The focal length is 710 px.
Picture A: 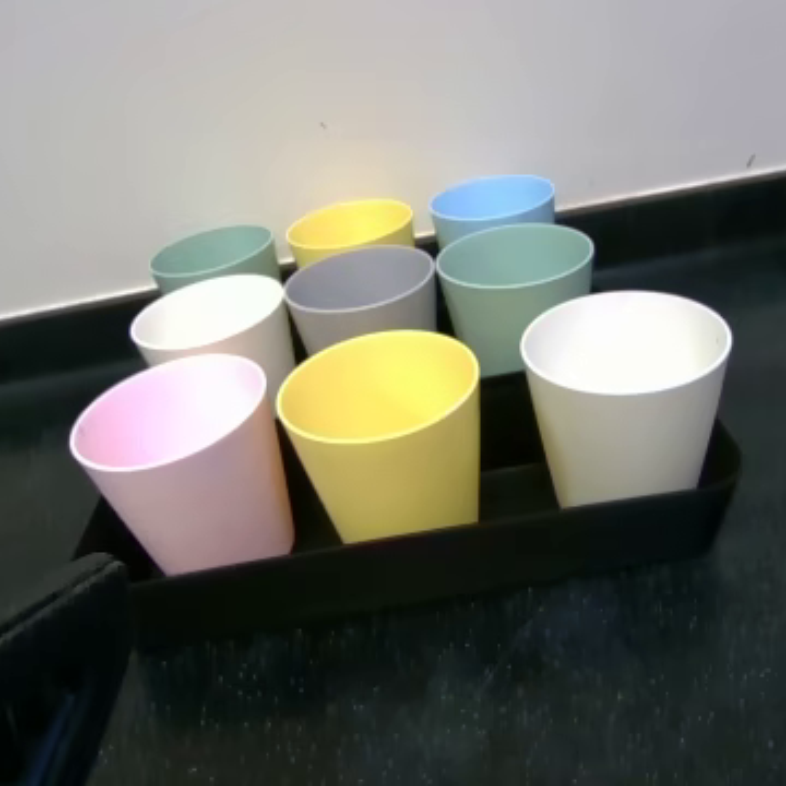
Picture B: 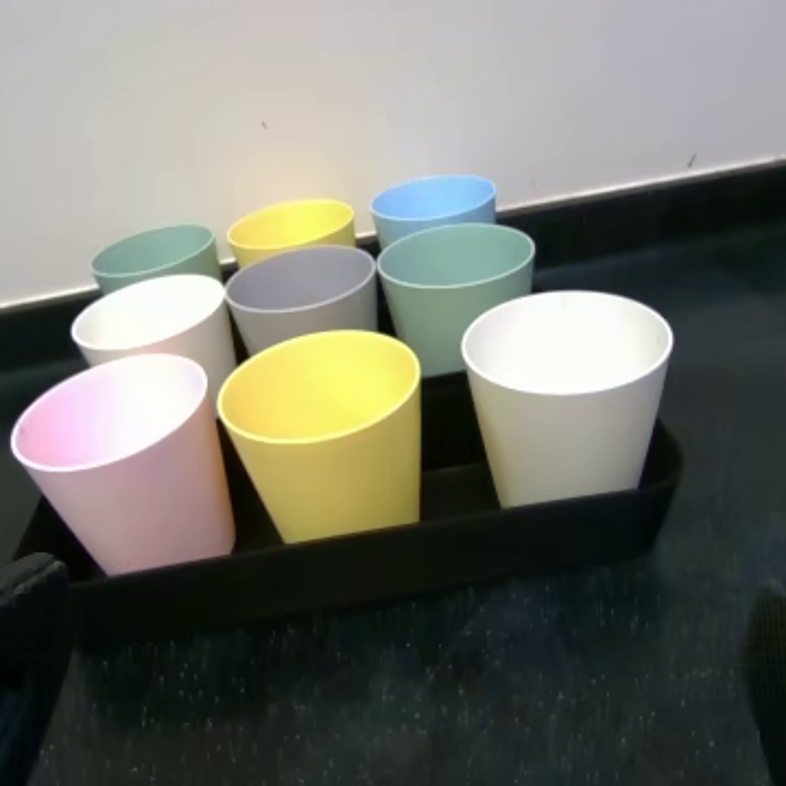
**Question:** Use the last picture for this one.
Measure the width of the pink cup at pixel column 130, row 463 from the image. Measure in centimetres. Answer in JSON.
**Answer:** {"value_cm": 6.5}

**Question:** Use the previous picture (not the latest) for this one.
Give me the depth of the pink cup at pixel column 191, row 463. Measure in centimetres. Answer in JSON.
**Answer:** {"value_cm": 24.5}

